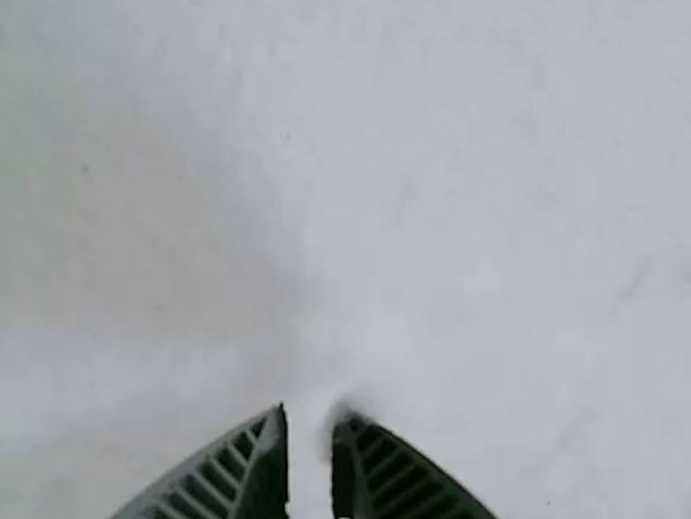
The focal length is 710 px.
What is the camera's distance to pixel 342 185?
5.72 inches

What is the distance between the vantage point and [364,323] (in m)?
0.15

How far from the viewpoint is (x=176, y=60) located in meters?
0.14

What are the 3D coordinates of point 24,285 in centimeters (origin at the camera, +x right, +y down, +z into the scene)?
(-6.5, 0.5, 14.3)

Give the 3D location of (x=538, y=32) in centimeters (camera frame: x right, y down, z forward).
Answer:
(3.8, -4.5, 14.5)

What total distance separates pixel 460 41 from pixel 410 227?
0.04 m

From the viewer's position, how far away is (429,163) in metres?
0.15

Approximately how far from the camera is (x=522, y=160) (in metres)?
0.15

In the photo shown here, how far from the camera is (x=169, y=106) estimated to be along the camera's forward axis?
5.61 inches

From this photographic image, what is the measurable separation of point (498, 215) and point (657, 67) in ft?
0.14

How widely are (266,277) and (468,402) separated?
5.0cm

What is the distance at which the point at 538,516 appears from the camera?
15.2 cm

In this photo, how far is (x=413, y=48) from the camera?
14.4cm

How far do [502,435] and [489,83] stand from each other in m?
0.07

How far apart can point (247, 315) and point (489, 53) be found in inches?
2.81

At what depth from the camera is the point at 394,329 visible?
0.485ft

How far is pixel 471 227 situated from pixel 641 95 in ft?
0.14

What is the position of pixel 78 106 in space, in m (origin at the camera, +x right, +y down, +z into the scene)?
(-0.052, -0.030, 0.141)
